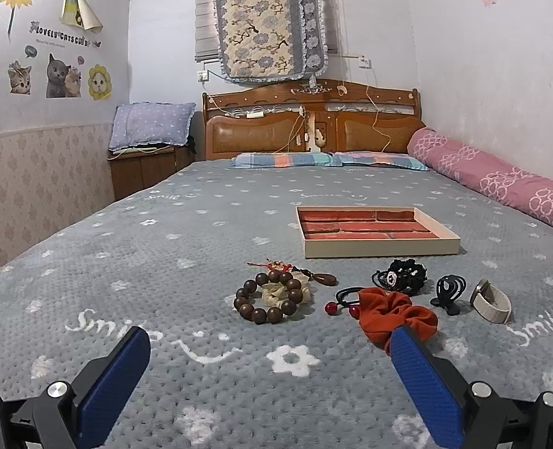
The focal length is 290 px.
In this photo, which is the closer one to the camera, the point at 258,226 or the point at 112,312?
the point at 112,312

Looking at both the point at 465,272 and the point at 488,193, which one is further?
the point at 488,193

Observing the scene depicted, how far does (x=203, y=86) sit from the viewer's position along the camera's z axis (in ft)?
7.321

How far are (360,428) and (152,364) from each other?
0.210 m

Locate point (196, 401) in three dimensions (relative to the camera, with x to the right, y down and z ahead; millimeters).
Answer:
(-71, 156, 218)

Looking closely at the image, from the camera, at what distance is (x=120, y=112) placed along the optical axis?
2.063 m

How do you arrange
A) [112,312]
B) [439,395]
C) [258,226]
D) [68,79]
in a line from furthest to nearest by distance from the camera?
[68,79] → [258,226] → [112,312] → [439,395]

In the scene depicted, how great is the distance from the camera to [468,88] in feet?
4.614

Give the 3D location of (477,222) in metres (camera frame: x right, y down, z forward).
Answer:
(0.590, -0.018, 0.711)

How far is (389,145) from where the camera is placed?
209.0 centimetres

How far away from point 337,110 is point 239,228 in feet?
6.128

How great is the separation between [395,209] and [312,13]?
6.770ft

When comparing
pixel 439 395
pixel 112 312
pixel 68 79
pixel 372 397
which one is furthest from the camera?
pixel 68 79

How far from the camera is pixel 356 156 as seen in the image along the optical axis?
1.900 meters

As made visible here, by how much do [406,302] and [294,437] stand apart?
0.687 ft

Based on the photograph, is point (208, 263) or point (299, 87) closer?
point (208, 263)

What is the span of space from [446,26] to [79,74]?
2.611 m

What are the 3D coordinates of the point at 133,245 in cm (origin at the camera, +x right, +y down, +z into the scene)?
(-31.3, 4.2, 58.4)

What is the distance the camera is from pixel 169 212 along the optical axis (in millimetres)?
839

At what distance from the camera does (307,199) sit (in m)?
0.966

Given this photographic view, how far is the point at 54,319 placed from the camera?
0.994ft

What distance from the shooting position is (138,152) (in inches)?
77.80

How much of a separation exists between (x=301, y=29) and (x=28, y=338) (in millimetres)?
2501
